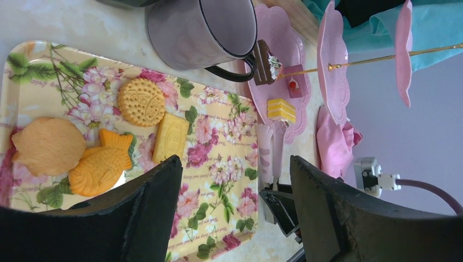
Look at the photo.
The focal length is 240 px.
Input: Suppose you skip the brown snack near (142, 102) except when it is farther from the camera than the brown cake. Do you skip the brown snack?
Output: Yes
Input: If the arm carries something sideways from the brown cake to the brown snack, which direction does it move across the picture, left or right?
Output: Left
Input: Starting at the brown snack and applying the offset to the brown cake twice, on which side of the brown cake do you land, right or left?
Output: Right
